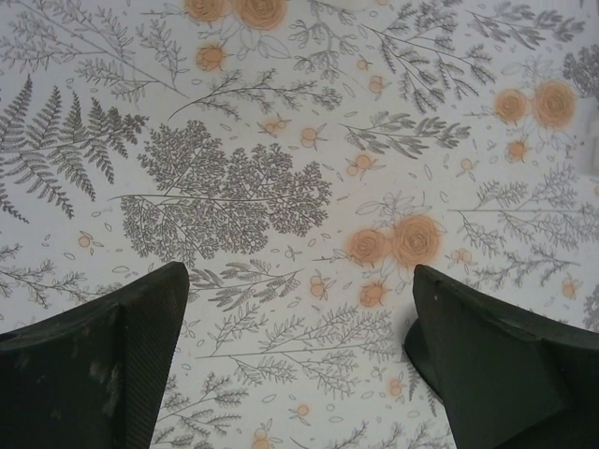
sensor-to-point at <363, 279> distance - 0.296 m
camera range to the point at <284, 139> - 0.282 m
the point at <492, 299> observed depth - 0.104 m
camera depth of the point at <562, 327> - 0.085 m
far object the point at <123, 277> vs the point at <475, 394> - the point at <123, 277>
